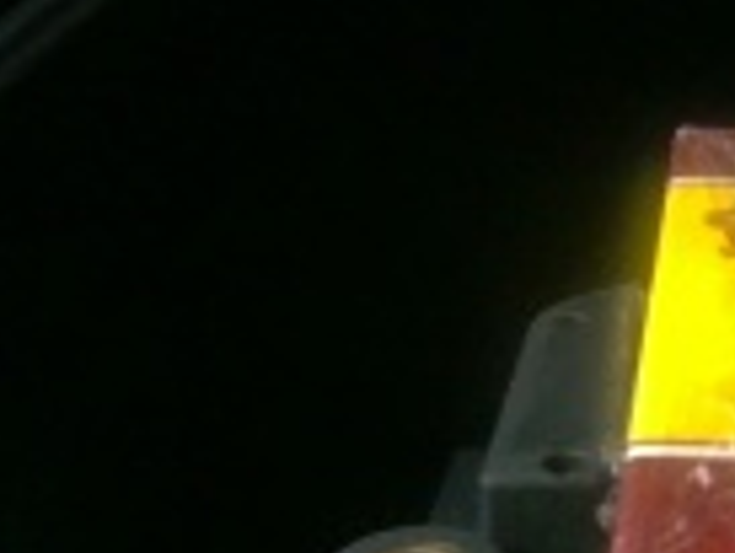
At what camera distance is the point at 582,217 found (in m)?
1.264

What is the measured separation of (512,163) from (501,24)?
0.475 feet

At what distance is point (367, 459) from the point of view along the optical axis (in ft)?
3.781

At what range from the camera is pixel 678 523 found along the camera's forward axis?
0.068m

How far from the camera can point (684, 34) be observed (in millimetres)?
1337

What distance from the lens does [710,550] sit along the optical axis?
65mm

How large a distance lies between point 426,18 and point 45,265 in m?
0.427

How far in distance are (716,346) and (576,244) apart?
119.3 centimetres

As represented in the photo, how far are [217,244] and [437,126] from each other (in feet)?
0.822

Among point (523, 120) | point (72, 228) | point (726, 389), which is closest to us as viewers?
point (726, 389)

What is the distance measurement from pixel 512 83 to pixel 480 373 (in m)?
0.305

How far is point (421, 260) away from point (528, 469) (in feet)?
3.625

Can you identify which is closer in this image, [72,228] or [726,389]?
[726,389]

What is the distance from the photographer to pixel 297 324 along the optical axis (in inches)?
44.47

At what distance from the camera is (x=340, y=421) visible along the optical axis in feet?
3.755

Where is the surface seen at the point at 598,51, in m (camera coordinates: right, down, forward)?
(0.254, -0.250, 1.283)

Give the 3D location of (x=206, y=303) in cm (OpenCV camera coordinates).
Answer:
(-13.4, 2.5, 109.6)

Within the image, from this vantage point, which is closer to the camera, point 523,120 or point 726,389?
point 726,389

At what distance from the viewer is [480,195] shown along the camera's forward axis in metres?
1.212

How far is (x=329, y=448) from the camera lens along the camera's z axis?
1139 mm

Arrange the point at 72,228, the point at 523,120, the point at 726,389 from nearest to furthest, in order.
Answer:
the point at 726,389, the point at 72,228, the point at 523,120

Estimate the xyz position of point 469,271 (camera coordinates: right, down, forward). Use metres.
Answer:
(0.106, -0.005, 1.202)
